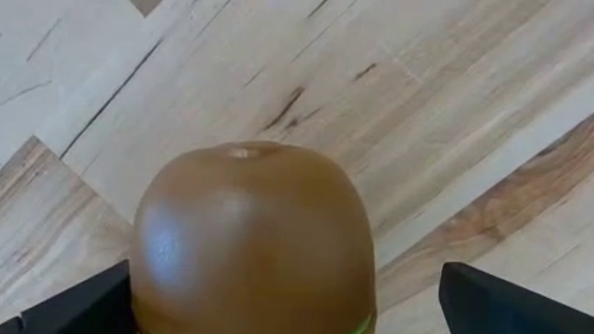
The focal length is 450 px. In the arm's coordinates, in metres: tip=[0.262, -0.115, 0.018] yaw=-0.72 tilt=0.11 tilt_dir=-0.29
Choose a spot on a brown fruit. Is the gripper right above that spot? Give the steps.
Brown fruit: pixel (253, 257)
Going straight down, the gripper lands at: (290, 285)
Gap right in the image ≈ -0.012 m
Gap up in the image ≈ 0.018 m
Image right, in the arm's axes = (cos(yaw), sin(yaw)) = (cos(-0.72), sin(-0.72)) = (0.752, -0.659)
Image up, in the arm's axes = (-sin(yaw), cos(yaw)) = (0.659, 0.752)
Move = gap right × image right + gap up × image up = -0.012 × (0.752, -0.659) + 0.018 × (0.659, 0.752) = (0.003, 0.021) m
Target = tip + move = (0.262, -0.115) + (0.003, 0.021) = (0.265, -0.094) m
Length of the move = √(0.003² + 0.021²) = 0.021 m
Lined up (within 0.02 m)? 0.021 ≥ 0.02, so no
